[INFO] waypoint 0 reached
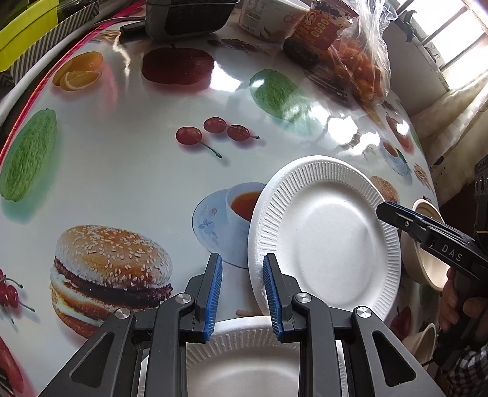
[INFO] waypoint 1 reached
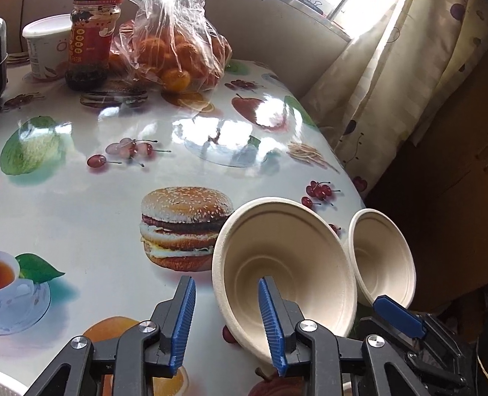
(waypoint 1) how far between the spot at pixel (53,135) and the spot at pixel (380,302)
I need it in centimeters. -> about 36cm
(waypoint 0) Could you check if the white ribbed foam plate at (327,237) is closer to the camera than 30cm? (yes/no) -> yes
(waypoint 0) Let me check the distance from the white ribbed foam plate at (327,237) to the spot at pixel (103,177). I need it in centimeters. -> about 18cm
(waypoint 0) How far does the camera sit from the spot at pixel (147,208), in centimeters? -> about 12cm
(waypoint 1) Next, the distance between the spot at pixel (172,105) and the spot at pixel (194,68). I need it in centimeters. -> about 6cm
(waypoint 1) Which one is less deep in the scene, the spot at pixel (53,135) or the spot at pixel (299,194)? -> the spot at pixel (53,135)
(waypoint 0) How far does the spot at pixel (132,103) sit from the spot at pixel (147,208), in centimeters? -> about 10cm
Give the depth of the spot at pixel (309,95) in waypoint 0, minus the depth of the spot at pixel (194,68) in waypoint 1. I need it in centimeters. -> -5cm
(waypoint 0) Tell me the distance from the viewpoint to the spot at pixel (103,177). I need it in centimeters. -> about 12cm
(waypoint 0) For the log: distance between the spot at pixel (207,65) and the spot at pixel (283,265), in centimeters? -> about 21cm
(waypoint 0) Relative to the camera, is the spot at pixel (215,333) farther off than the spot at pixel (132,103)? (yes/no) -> no
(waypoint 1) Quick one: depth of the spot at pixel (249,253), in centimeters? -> about 19cm
